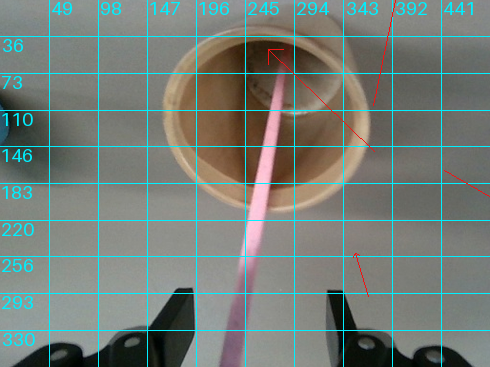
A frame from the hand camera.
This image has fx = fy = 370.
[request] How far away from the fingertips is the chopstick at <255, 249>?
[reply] 3.1 cm, roughly.
